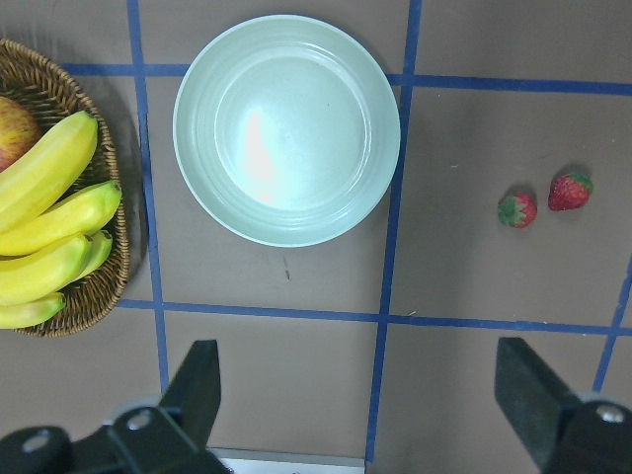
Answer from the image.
<question>Please give the horizontal and the vertical move that line up the jaws with the plate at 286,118. [inches]</question>
<answer>2.0 to the left / 3.5 up</answer>
<question>How far is the strawberry at 571,190 laterally from where the fingertips are, in inches?</question>
<answer>7.8 to the right</answer>
<question>would 13 inches of forward travel leave the gripper short of the strawberry at 571,190
True or false?</question>
<answer>False</answer>
<question>How far does the hand need to go straight ahead to be even with the plate, in inches? Just the number.</question>
<answer>10.8</answer>
<question>Please tell me how far I should go up or down in the tool frame to center on the strawberry at 571,190. [inches]</question>
<answer>1.1 up</answer>
